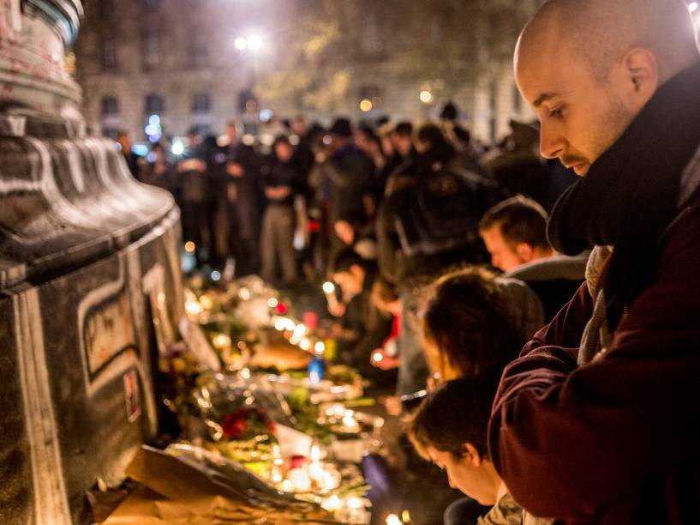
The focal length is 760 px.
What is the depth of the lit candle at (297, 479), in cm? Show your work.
Opposite edges: (299, 467), (299, 492)
Actual size ≈ 12.7 cm
Size in the image = 492 − 467 = 25 px
Depth = focal length × actual size ÷ size in the image = 760 × 12.7 ÷ 25 = 386.1 cm
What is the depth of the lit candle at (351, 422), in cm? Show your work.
Opposite edges: (345, 410), (355, 432)
Actual size ≈ 15.5 cm
Size in the image = √((355 − 345)² + (432 − 410)²) = 24 px
Depth = focal length × actual size ÷ size in the image = 760 × 15.5 ÷ 24 = 490.8 cm
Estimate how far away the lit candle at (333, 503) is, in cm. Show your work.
Opposite edges: (320, 503), (342, 503)
Actual size ≈ 11.1 cm
Size in the image = 342 − 320 = 22 px
Depth = focal length × actual size ÷ size in the image = 760 × 11.1 ÷ 22 = 383.5 cm
